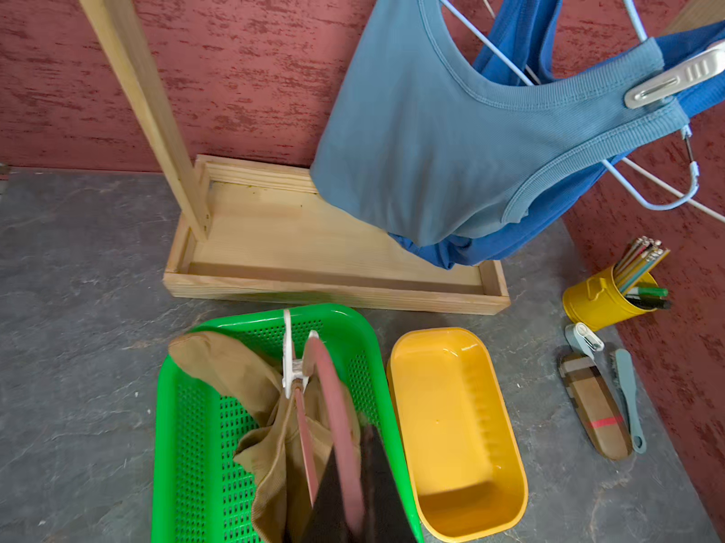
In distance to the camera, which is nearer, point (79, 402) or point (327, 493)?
point (327, 493)

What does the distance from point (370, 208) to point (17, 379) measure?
0.556 m

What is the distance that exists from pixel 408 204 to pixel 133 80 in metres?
0.352

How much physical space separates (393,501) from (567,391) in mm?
628

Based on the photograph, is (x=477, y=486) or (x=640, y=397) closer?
(x=477, y=486)

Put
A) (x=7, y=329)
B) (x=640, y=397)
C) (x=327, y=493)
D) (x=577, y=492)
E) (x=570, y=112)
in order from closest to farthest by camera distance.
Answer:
1. (x=327, y=493)
2. (x=570, y=112)
3. (x=7, y=329)
4. (x=577, y=492)
5. (x=640, y=397)

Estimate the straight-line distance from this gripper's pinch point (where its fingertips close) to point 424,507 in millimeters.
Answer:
423

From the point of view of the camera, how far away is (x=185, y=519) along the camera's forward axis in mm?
324

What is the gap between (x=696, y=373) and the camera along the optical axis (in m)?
0.558

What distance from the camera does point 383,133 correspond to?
0.437 m

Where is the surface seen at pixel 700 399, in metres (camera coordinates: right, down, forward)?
(0.599, 0.213, 0.555)

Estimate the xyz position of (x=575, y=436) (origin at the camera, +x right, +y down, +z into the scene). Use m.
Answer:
(0.363, 0.263, 0.529)

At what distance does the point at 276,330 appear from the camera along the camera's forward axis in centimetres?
42.3

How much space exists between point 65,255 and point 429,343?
1.957ft

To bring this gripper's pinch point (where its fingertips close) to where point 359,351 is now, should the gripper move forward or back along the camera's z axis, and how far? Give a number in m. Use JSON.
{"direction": "forward", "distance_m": 0.340}

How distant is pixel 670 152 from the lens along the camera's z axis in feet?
1.919

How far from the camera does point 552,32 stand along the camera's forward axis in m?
0.314

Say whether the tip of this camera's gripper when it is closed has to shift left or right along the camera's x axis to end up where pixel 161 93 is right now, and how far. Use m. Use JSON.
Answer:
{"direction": "left", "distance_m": 0.216}

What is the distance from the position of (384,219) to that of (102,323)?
0.465 m

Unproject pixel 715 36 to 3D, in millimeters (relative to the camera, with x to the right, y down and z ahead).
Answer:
(259, -162, 228)

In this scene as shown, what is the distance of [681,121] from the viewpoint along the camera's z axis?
217 mm

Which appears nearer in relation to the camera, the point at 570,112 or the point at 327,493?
the point at 327,493

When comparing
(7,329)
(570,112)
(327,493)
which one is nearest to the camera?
(327,493)

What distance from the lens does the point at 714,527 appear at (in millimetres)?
520

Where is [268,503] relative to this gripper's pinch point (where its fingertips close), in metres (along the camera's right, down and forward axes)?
(-0.088, 0.157, 0.194)

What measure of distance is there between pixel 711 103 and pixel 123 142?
2.453ft

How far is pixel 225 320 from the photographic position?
392 millimetres
